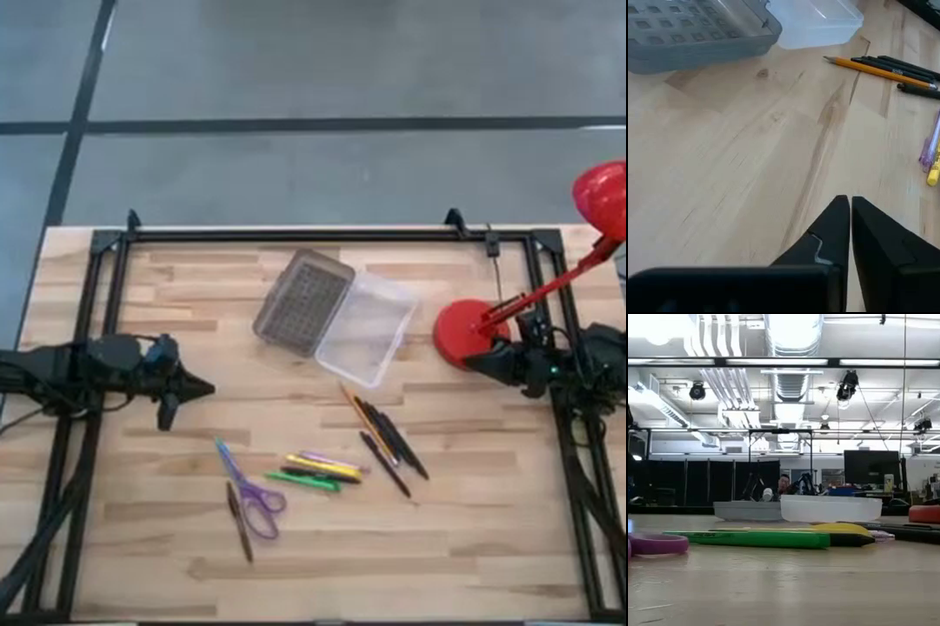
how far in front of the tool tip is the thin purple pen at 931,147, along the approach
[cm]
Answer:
Close to 18.7 centimetres.
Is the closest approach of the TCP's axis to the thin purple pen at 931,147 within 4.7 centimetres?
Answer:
nope
